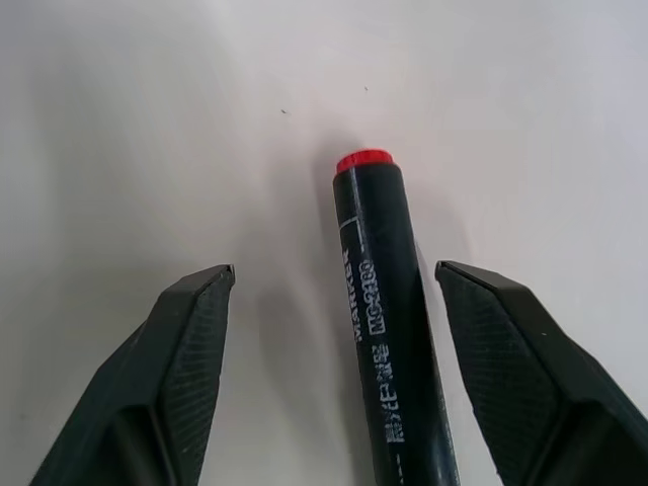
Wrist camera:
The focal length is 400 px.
Query: Calculate the distance from the spot at column 359, row 83 to the dark marker at column 390, row 333. A rough figure will do.
Result: 79 mm
Query: Calculate the distance from the spot at column 464, row 357 to the spot at column 400, row 185. A rough figure will do.
Result: 44 mm
Query: Calculate the distance from the spot at column 558, row 333 to the spot at column 431, row 217. A rough figure will do.
Result: 58 mm
Query: Calculate the distance from the spot at column 382, row 385 to the spot at column 532, row 414. A rough figure will do.
Result: 33 mm
